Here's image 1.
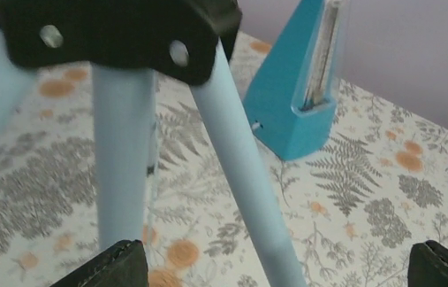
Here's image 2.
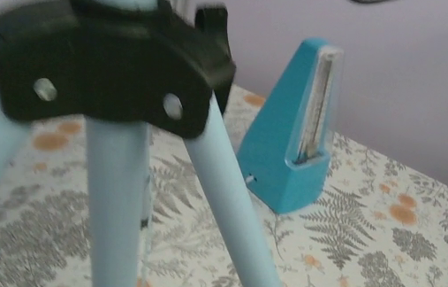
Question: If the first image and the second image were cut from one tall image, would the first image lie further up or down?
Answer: down

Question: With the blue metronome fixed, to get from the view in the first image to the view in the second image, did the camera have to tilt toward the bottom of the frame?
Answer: no

